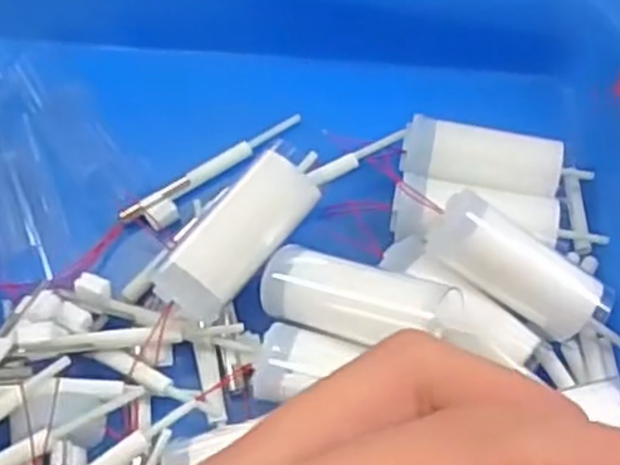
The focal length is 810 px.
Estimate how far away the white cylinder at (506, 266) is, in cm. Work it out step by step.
Endpoints: (440, 215), (595, 324)
Real size ~ 5.2 cm
Size in the image = sqrt((595 - 440)**2 + (324 - 215)**2) = 189 px
Distance = focal length * real size / size in the image = 810 * 5.2 / 189 = 22.3 cm
